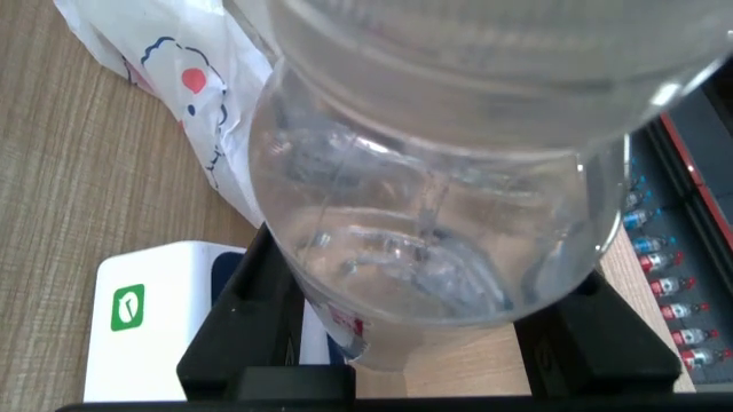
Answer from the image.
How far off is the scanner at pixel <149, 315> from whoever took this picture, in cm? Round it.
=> 15 cm
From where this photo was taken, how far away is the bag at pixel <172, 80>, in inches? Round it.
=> 8 in
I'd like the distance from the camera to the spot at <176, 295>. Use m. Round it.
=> 0.15 m
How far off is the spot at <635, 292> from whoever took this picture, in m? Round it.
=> 0.28 m
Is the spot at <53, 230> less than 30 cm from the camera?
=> Yes
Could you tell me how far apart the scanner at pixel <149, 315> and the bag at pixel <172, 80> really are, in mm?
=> 124 mm
